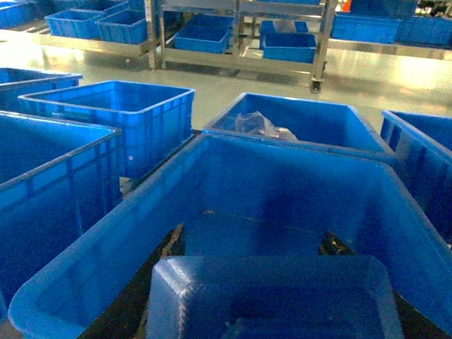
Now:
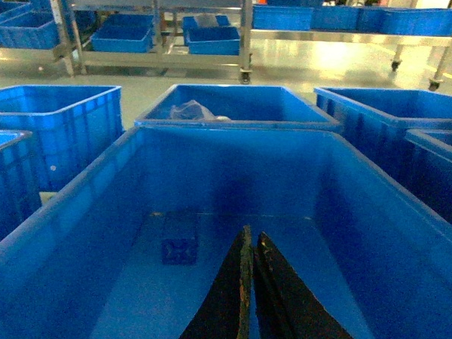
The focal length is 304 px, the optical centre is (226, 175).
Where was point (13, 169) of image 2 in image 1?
[104, 159]
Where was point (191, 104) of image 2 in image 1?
[256, 115]
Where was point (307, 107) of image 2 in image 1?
[368, 133]
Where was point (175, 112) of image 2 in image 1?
[239, 120]
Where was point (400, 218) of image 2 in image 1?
[426, 259]
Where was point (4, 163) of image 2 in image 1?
[99, 154]
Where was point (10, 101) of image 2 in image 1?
[104, 93]
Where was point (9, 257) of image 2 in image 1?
[105, 232]
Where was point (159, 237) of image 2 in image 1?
[209, 233]
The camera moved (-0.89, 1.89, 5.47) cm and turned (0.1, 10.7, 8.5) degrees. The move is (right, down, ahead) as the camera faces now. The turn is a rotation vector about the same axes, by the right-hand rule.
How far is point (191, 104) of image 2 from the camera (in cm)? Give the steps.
Match in image 1: (256, 115)
Lens distortion: small
Corrected for the turn = (256, 115) rotated by (-0.1, -10.7, -8.5) degrees = (190, 116)
Parallax in y = 116 - 104 = 12 px
Pixels from centre = 116 - 175 = -59 px
Depth = (focal length · move down - pixels from centre · move ahead) / parallax = (304 · 1.89 - (-59) · 5.47) / 12 = (574.56 - (-322.73)) / 12 = 897.29 / 12 = 74.8 cm
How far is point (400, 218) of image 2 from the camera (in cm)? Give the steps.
Match in image 1: (426, 259)
Lens distortion: small
Corrected for the turn = (426, 259) rotated by (-0.1, -10.7, -8.5) degrees = (362, 228)
Parallax in x = 362 - 400 = -38 px
Pixels from centre = 362 - 226 = 136 px
Depth = (focal length · move right - pixels from centre · move ahead) / parallax = (304 · (-0.89) - 136 · 5.47) / (-38) = (-270.56 - 743.92) / (-38) = -1014.48 / (-38) = 26.7 cm
